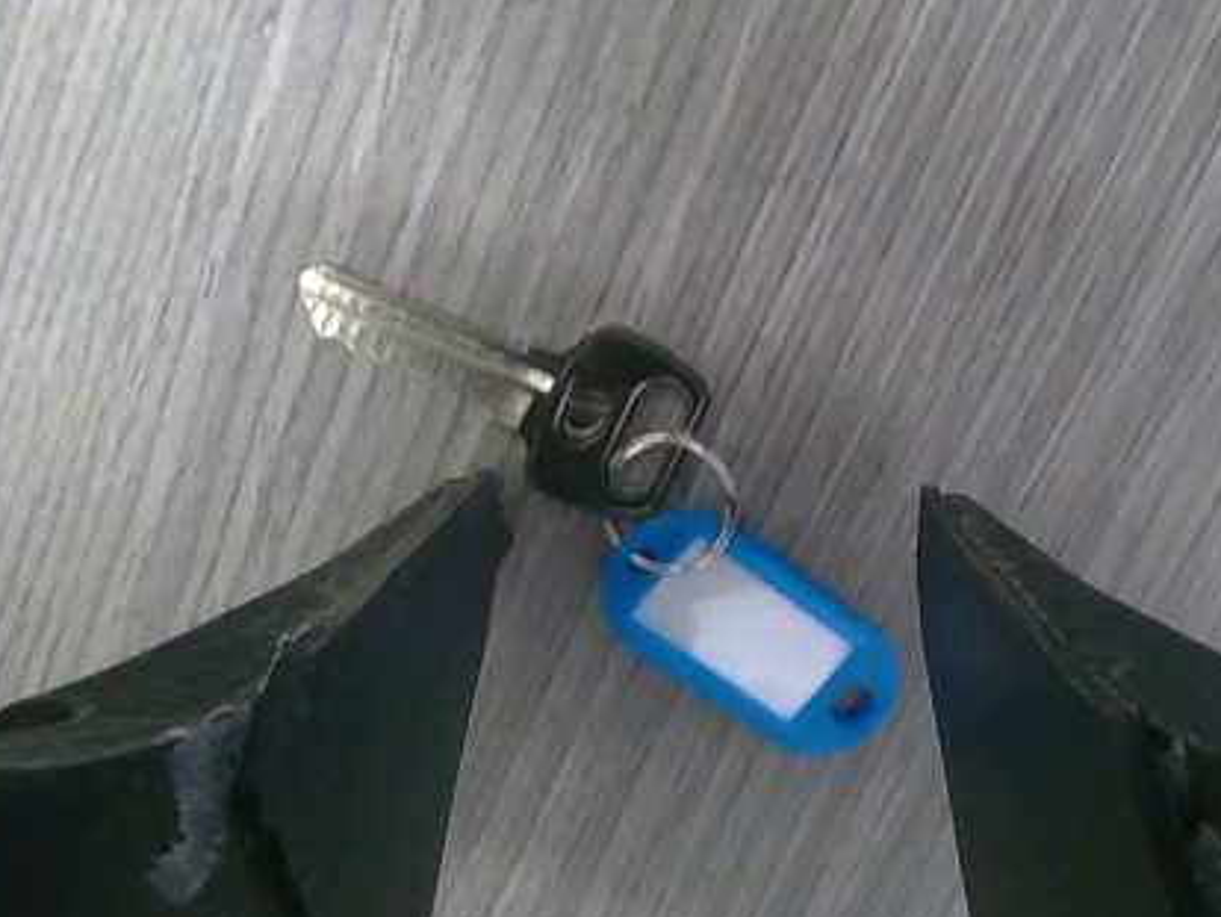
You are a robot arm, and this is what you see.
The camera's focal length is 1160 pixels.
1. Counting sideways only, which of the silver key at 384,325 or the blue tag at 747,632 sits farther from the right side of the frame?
The silver key.
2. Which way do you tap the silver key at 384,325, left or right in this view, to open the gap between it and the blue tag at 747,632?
Left.
